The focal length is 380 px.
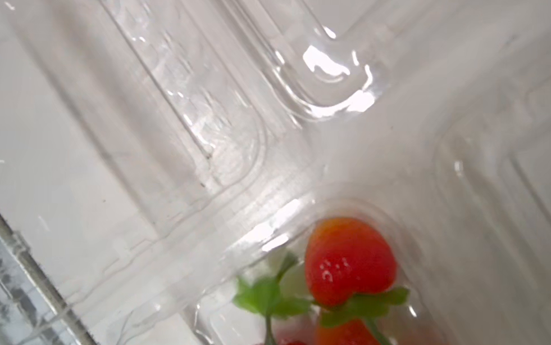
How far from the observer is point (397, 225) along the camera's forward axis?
0.117 meters

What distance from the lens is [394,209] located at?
0.117m

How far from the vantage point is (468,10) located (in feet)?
0.346

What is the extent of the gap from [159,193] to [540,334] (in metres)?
0.127

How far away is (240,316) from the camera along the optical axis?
135 mm

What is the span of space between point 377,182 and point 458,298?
4.0cm

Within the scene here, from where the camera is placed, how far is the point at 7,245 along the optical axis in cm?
16.2

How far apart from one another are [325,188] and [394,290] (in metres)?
0.036

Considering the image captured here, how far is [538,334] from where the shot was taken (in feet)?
0.370

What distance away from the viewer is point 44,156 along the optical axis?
148 millimetres

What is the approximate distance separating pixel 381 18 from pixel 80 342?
167mm

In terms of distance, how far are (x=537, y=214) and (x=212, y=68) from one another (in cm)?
10.3

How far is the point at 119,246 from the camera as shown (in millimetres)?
145

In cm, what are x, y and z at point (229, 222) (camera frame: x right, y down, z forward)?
(-1.7, 1.7, 13.1)

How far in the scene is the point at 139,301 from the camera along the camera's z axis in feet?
0.481

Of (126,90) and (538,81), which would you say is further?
(126,90)

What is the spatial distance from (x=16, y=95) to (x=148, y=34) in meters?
0.066

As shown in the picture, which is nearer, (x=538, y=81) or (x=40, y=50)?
(x=538, y=81)

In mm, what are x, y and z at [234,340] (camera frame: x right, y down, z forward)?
(-16, 59, 138)

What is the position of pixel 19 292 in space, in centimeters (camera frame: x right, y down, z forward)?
(-11.9, 5.2, 16.4)

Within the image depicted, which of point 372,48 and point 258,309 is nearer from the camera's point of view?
point 372,48
